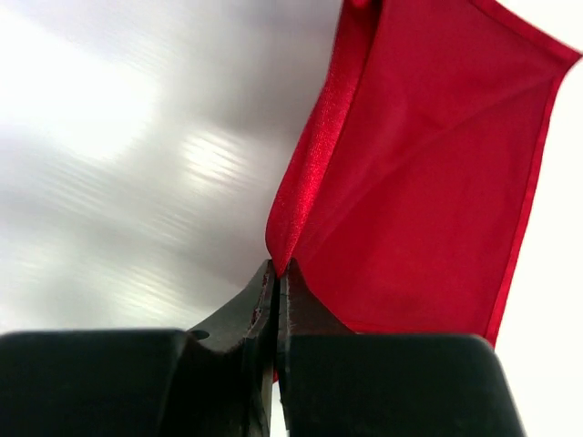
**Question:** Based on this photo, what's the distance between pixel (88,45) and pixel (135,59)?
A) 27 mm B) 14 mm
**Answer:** A) 27 mm

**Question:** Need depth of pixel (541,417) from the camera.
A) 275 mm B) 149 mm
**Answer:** A) 275 mm

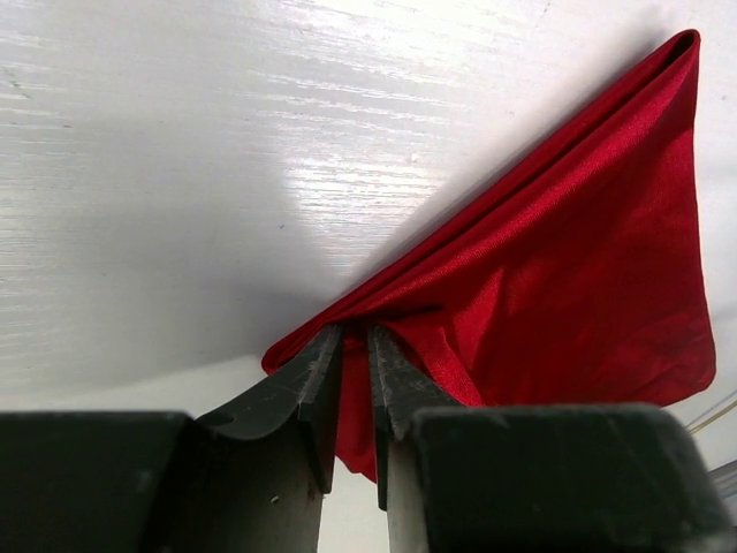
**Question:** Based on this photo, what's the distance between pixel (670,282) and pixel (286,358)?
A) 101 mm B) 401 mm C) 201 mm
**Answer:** C) 201 mm

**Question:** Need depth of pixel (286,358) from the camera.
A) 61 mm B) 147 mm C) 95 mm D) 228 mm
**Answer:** B) 147 mm

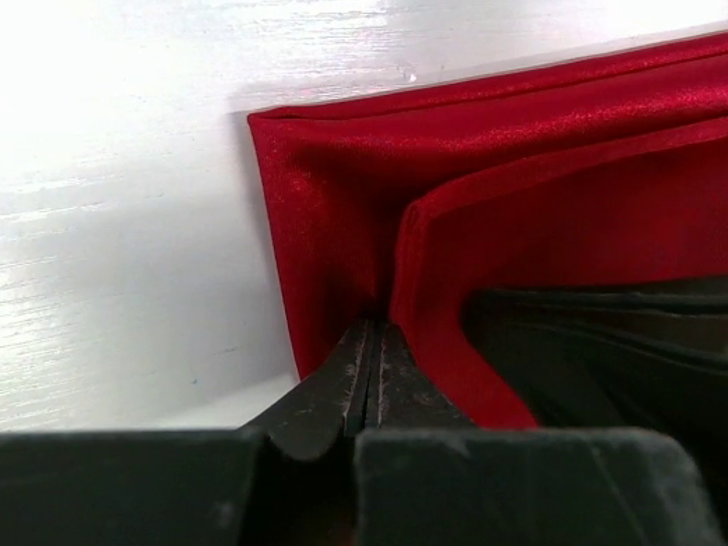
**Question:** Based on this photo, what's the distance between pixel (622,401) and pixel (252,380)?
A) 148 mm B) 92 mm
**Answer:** B) 92 mm

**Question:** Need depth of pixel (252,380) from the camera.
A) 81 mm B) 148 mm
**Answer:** B) 148 mm

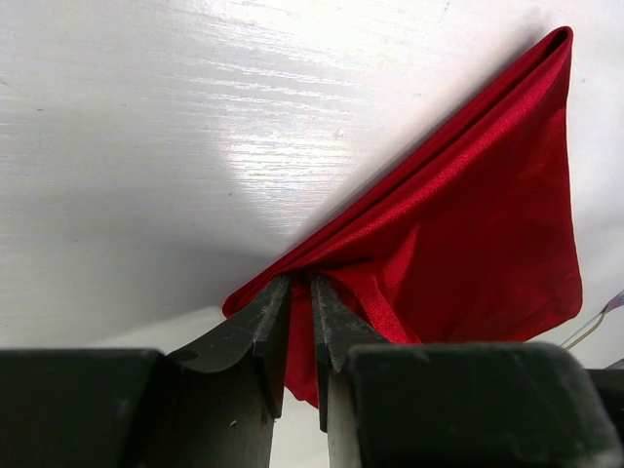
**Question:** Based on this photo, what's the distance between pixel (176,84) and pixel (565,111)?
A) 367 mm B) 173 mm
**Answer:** B) 173 mm

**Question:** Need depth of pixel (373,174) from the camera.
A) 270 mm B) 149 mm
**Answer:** B) 149 mm

